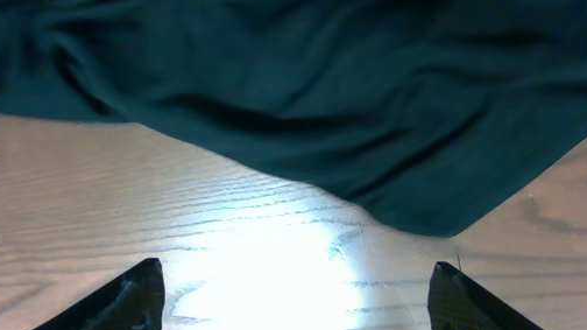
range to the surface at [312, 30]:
11 inches
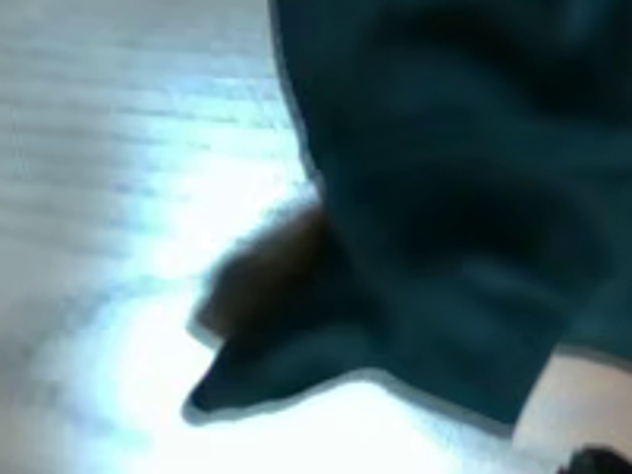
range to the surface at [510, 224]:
10 inches
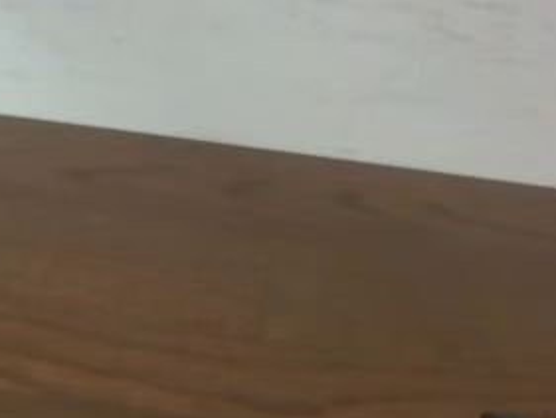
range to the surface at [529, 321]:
18 inches
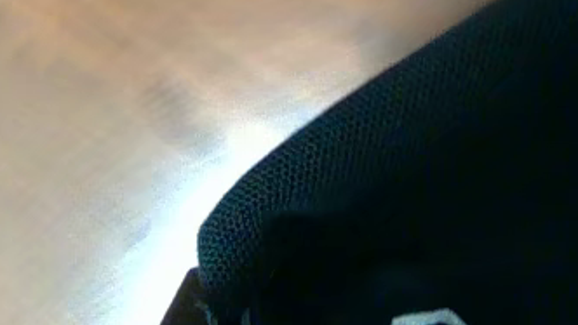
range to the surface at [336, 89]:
6 inches
